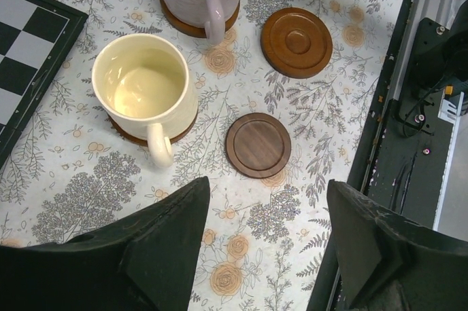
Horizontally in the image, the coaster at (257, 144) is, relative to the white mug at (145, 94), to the right.
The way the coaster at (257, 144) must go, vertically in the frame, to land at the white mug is up.
